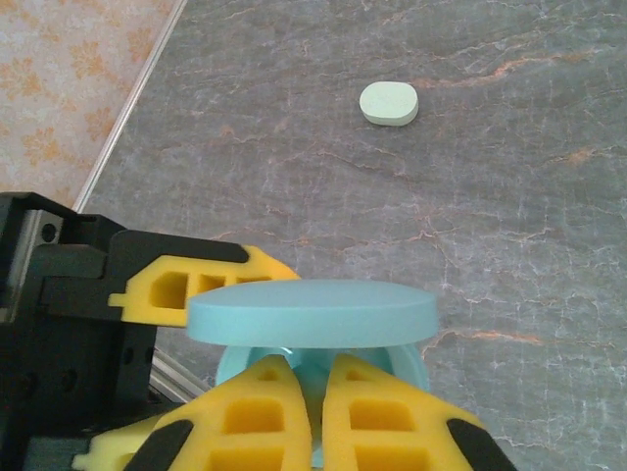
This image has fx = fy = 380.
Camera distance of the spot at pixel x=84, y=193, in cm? 55.3
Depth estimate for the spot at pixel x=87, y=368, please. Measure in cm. 12.2
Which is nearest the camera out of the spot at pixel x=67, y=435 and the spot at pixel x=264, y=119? spot at pixel x=67, y=435
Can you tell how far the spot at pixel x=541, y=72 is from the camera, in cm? 36.6
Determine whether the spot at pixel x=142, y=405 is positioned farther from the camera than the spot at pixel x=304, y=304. Yes.
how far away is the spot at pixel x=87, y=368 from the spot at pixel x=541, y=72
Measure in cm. 42.8
